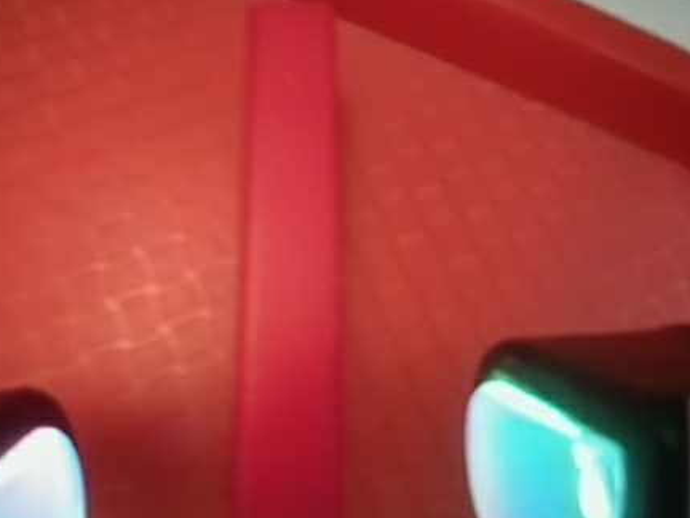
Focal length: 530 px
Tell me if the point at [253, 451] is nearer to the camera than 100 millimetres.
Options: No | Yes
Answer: Yes
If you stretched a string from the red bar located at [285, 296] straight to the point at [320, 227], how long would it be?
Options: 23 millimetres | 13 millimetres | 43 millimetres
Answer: 13 millimetres
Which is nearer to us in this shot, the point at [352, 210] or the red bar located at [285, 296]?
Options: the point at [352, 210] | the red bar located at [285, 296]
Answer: the red bar located at [285, 296]
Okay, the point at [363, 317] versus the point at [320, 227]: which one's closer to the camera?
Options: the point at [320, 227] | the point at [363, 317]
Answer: the point at [320, 227]
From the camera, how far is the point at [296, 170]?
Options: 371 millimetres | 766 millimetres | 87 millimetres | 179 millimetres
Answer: 87 millimetres
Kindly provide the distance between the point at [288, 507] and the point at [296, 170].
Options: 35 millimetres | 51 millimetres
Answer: 51 millimetres
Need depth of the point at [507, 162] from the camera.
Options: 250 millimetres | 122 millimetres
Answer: 122 millimetres
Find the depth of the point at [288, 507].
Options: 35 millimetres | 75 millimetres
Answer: 75 millimetres
